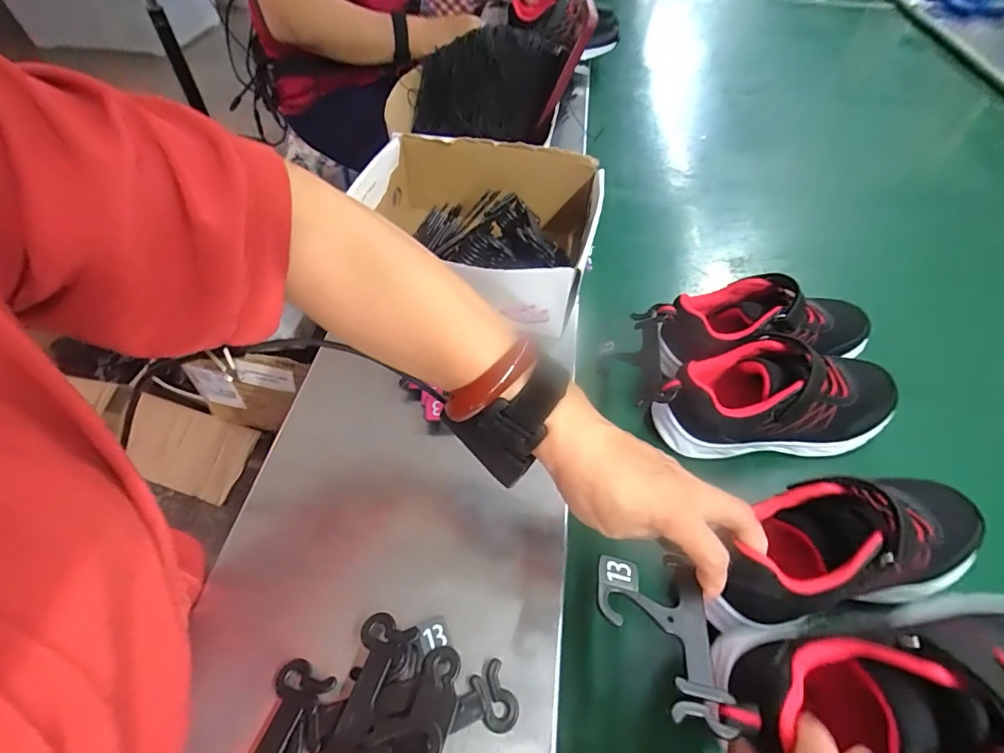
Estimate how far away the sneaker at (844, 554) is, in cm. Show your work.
Edges: (729, 566), (985, 524)
Real size parallel to the image plane ≈ 17.6 cm
Apparent size = √((985 − 729)² + (566 − 524)²) = 259 px
Focal length ≈ 490 px
Distance = focal length × real size / apparent size = 490 × 17.6 / 259 = 33.3 cm
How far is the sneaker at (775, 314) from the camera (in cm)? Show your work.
Edges: (657, 338), (868, 316)
Real size parallel to the image plane ≈ 20.4 cm
Apparent size = √((868 − 657)² + (338 − 316)²) = 212 px
Distance = focal length × real size / apparent size = 490 × 20.4 / 212 = 47.2 cm
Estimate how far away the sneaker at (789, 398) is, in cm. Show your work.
Edges: (649, 404), (898, 396)
Real size parallel to the image plane ≈ 21.6 cm
Apparent size = √((898 − 649)² + (404 − 396)²) = 249 px
Distance = focal length × real size / apparent size = 490 × 21.6 / 249 = 42.5 cm
